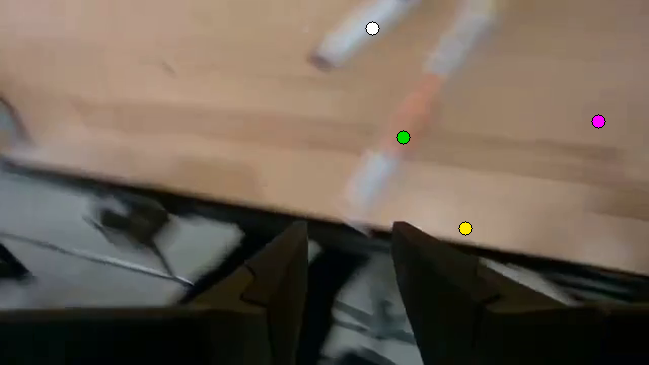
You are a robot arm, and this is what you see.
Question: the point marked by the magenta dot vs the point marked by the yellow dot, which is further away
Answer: The point marked by the yellow dot

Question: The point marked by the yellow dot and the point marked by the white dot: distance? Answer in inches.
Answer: 6.1 inches

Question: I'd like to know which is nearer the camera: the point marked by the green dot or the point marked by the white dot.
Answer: The point marked by the white dot

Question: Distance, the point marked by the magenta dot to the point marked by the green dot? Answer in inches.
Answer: 4.0 inches

